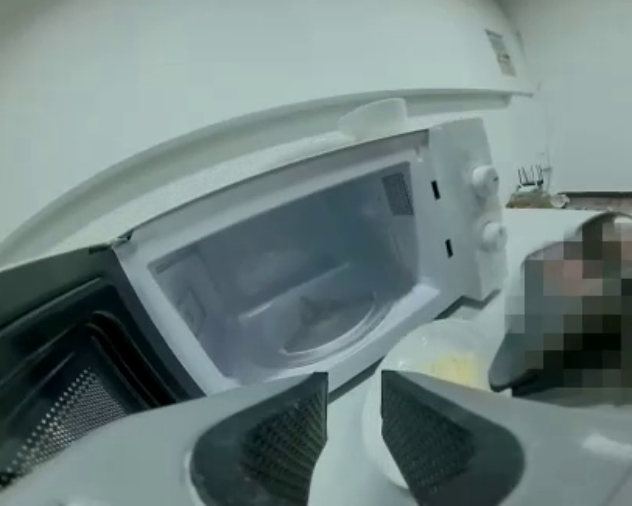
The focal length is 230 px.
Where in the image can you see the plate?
(444, 366)

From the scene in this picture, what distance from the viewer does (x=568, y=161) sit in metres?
1.877

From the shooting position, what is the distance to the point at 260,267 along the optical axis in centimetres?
48.1

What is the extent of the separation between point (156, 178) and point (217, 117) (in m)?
0.432

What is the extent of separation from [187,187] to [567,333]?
1402mm

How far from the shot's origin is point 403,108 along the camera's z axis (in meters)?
0.273

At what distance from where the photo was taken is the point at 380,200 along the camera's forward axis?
32.8 centimetres

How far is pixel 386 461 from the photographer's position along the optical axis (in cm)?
15.8

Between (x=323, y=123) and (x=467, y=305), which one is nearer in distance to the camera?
(x=467, y=305)

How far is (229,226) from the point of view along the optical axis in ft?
0.649

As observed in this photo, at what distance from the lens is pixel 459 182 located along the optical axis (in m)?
0.246

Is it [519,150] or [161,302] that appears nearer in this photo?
[161,302]

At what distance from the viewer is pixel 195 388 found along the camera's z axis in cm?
18.4

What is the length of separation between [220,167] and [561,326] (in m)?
1.372

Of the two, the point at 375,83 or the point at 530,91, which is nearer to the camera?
the point at 375,83

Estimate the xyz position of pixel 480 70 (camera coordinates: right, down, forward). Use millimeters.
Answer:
(1460, -1755, 1553)

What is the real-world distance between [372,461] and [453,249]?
26.5cm

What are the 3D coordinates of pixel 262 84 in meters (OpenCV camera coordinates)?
(-0.305, -0.870, 1.092)
